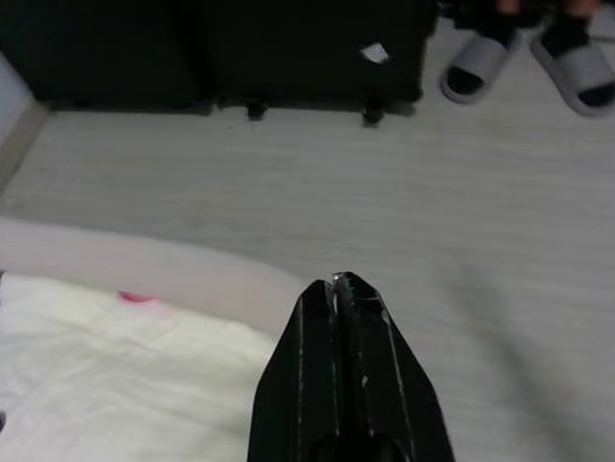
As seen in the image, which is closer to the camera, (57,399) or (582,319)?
(57,399)

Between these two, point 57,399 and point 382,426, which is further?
point 57,399

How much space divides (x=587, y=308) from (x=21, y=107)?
1196 mm

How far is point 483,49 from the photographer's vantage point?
105.8 cm

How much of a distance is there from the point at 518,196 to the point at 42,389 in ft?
2.69

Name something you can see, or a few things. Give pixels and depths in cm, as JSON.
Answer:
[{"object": "bed", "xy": [83, 380], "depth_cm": 33.5}]

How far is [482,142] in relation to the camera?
3.080 feet

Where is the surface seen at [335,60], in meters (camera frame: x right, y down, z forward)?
(0.056, -0.327, 0.908)

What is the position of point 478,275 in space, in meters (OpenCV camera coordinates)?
(0.300, 0.080, 0.814)

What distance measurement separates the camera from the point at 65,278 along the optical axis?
0.40 m

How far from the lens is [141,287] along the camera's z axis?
39.8 centimetres

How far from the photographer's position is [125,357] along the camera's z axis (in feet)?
1.13

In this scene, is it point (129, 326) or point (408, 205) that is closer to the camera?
point (129, 326)

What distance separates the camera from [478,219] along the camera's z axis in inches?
33.82

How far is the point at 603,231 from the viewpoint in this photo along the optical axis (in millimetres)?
829

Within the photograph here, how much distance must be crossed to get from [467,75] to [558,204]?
36.6cm

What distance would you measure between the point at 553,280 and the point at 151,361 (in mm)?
714

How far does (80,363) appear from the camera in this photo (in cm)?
34.3
